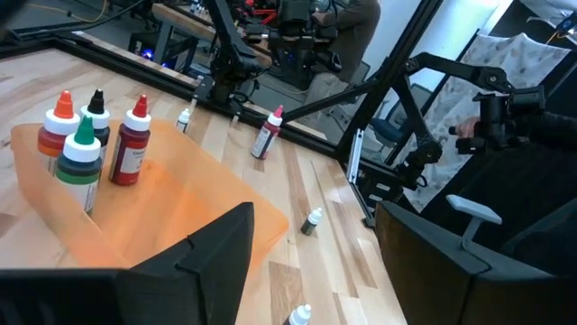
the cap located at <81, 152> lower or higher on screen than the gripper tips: higher
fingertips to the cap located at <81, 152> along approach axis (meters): 0.154
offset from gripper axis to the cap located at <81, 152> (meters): left: 0.200, then down: 0.023
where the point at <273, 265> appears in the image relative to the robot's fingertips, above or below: below
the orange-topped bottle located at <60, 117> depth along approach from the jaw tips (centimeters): 18.3
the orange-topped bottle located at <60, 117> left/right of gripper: left
